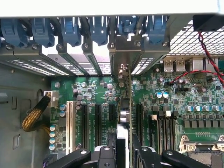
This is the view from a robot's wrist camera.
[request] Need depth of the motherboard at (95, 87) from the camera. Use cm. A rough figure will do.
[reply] 22
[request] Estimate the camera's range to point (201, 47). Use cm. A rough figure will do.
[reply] 15
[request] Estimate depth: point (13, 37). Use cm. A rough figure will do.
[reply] 10
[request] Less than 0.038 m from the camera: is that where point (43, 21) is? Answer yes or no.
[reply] no
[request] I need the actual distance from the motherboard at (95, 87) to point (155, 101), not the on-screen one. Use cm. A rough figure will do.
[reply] 10
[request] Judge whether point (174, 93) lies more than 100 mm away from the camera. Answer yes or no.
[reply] yes
